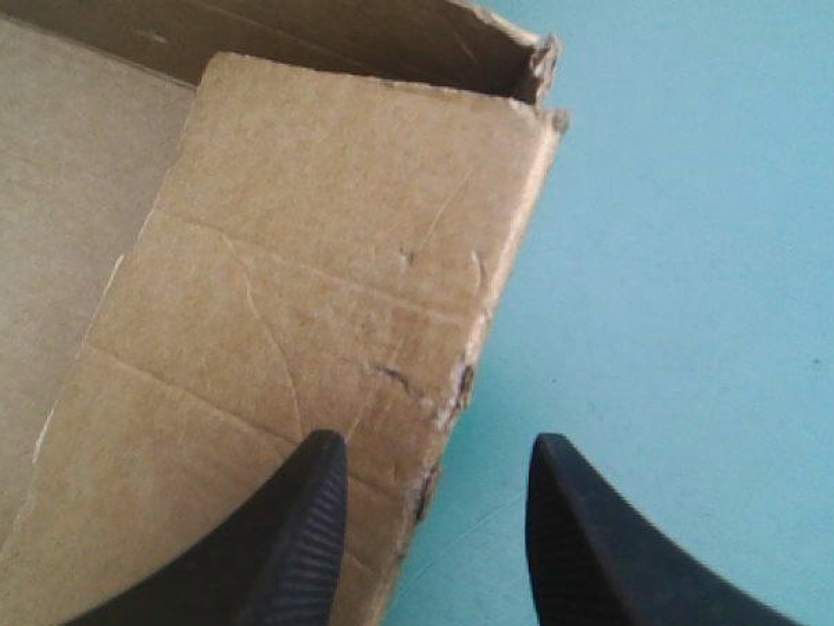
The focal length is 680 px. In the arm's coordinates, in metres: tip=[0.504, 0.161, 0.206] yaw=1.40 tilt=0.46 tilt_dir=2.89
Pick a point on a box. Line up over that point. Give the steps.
Box: pixel (310, 281)
Spot straight below the gripper: (436, 476)
Offset right in the picture ≈ -0.027 m
Offset up in the picture ≈ 0.038 m
Picture right, in the arm's axes = (cos(yaw), sin(yaw)) = (cos(1.40), sin(1.40)) = (0.170, 0.985)
Picture up, in the arm's axes = (-sin(yaw), cos(yaw)) = (-0.985, 0.170)
Move = offset right × picture right + offset up × picture up = -0.027 × (0.170, 0.985) + 0.038 × (-0.985, 0.170) = (-0.042, -0.020) m
Goal = tip + move = (0.504, 0.161) + (-0.042, -0.020) = (0.462, 0.141) m
Length of the move = √((-0.042)² + (-0.020)²) = 0.047 m
Lined up to begin with (within 0.02 m)? 0.047 ≥ 0.02, so no
